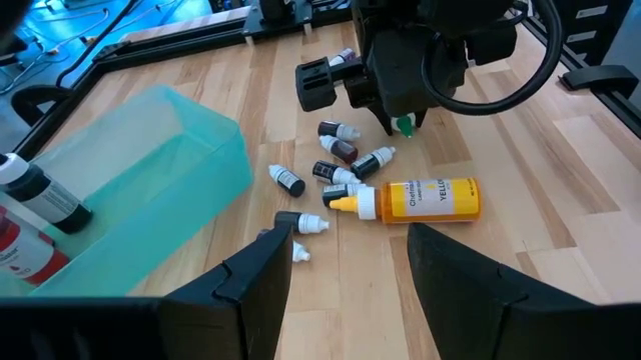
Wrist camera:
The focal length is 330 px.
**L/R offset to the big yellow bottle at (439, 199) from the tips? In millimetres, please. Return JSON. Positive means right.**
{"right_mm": 79}

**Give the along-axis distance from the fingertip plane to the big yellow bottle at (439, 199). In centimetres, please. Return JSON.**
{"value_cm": 13.3}

